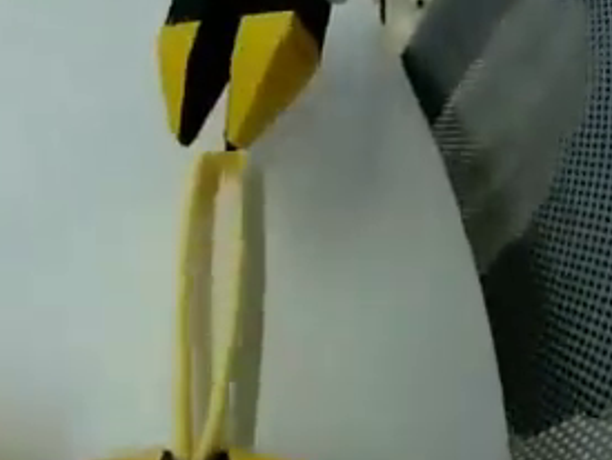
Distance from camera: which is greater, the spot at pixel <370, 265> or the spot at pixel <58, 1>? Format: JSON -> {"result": "spot at pixel <58, 1>"}
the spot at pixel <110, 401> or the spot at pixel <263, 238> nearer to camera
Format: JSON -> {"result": "spot at pixel <110, 401>"}
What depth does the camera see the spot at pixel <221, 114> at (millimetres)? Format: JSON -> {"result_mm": 238}
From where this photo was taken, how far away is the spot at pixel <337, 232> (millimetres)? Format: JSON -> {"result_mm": 184}
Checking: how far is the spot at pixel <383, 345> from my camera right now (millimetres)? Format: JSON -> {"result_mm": 151}
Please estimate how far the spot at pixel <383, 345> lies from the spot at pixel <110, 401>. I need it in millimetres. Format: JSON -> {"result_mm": 90}
